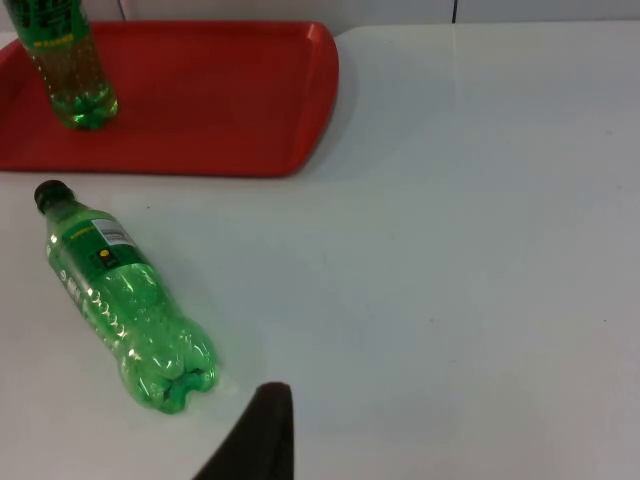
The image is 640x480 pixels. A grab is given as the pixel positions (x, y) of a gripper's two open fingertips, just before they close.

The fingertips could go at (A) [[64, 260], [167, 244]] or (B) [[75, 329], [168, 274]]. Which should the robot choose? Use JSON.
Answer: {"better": "B", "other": "finger_hits_object"}

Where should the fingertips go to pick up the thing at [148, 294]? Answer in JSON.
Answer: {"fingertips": [[56, 304], [155, 251]]}

